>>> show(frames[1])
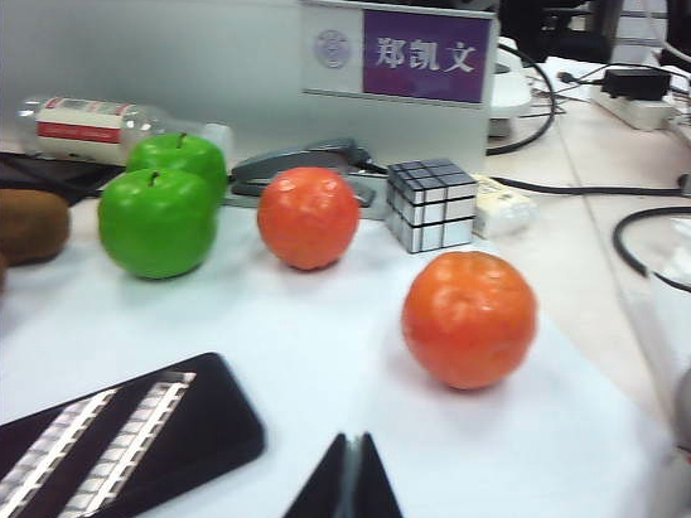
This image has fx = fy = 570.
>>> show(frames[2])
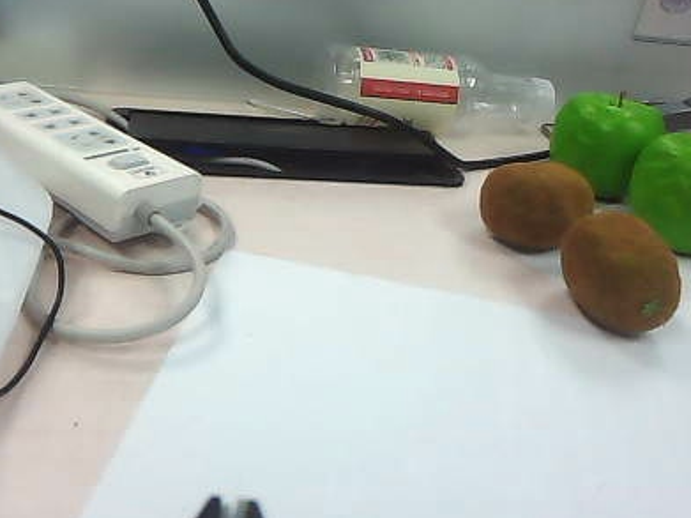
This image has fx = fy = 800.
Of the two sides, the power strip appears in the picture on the left.
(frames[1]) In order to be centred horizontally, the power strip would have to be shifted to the left.
